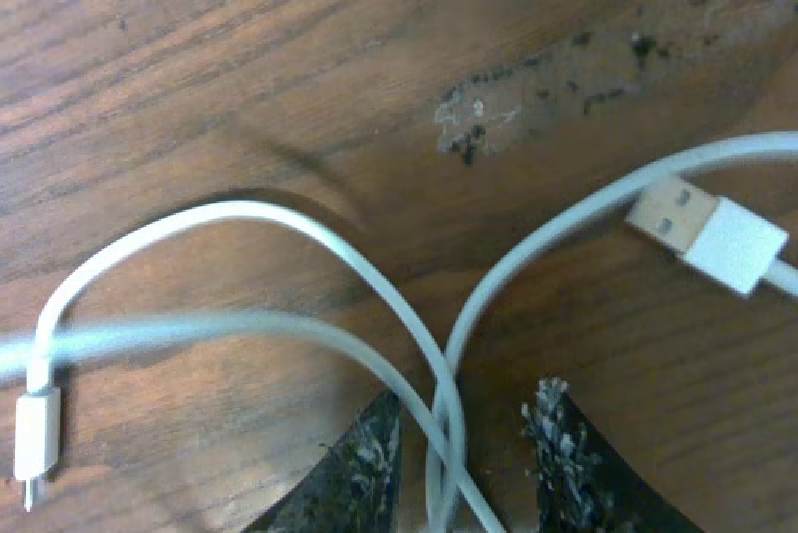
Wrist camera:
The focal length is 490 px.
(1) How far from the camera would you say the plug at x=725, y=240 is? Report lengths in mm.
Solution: 88
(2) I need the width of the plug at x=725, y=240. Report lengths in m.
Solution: 0.014
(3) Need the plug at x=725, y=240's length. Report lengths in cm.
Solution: 2.6
